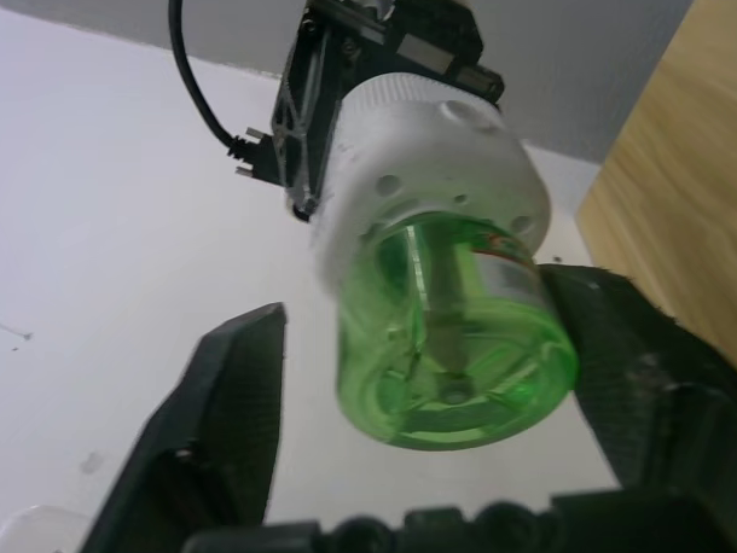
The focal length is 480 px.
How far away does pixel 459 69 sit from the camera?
0.159 m

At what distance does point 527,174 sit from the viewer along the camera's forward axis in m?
0.104

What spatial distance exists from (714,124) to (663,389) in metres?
0.367

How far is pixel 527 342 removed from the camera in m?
0.084

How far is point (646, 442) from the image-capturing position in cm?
7.3

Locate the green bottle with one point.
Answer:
(454, 347)

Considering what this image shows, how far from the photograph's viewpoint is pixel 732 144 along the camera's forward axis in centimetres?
32.2

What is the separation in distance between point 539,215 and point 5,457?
0.290m

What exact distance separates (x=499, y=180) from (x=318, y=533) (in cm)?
7.6

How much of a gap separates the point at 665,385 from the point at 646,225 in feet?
1.303

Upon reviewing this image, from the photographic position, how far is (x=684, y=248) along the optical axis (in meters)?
0.352

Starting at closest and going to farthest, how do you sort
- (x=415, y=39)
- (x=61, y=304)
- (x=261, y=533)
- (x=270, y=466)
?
(x=261, y=533) → (x=270, y=466) → (x=415, y=39) → (x=61, y=304)

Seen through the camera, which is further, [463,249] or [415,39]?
[415,39]

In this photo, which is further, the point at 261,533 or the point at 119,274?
the point at 119,274

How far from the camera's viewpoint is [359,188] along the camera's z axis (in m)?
0.100

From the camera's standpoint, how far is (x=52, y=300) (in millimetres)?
337

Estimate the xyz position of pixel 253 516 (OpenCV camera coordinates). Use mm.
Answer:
(-18, 38, 76)

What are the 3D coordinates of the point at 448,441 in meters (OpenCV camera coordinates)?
(0.017, 0.035, 0.101)
